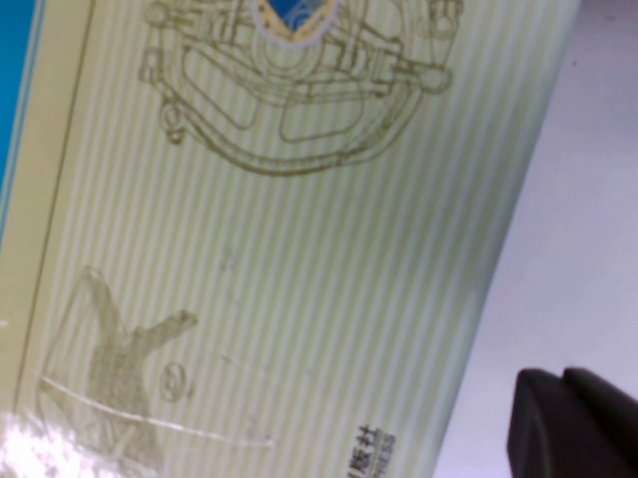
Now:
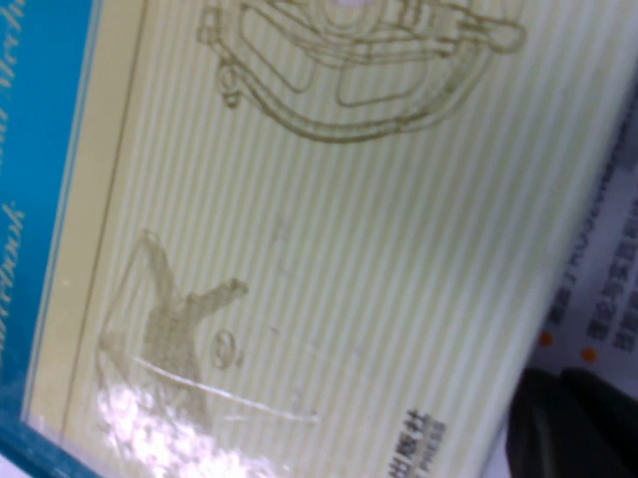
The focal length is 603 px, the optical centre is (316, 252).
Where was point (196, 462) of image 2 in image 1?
out of view
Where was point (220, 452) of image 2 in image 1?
out of view
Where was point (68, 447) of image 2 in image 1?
out of view
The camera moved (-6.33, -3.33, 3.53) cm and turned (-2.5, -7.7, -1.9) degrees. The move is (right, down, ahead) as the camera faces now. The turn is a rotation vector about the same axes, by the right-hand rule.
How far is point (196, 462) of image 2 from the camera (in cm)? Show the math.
In image 1: out of view, so can't triangulate
Depth: about 13.7 cm
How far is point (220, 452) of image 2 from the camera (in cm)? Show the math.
In image 1: out of view, so can't triangulate
Depth: about 13.4 cm
